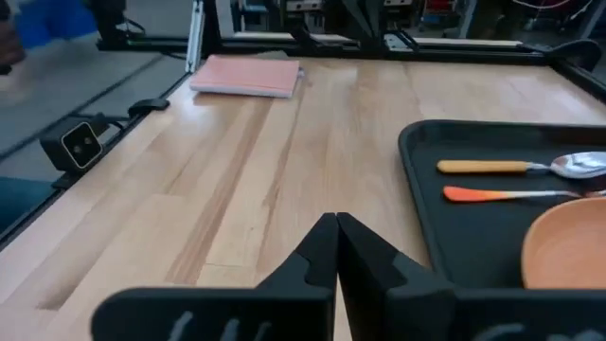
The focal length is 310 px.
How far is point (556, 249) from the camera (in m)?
0.258
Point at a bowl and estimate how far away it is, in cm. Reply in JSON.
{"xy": [564, 240], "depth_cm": 26.1}
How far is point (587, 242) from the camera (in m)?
0.259
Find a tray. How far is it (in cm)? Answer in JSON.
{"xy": [474, 232], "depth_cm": 28.3}
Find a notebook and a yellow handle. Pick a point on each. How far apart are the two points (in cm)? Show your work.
Notebook: at (230, 75), depth ≈ 54.4 cm
Yellow handle: at (449, 166), depth ≈ 34.6 cm
Difference across the image ≈ 33.9 cm
Depth difference = 54.4 - 34.6 = 19.8 cm
Distance = √(difference across the image² + depth difference²) = √(33.9² + 19.8²) = 39.3 cm
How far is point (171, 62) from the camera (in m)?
0.666
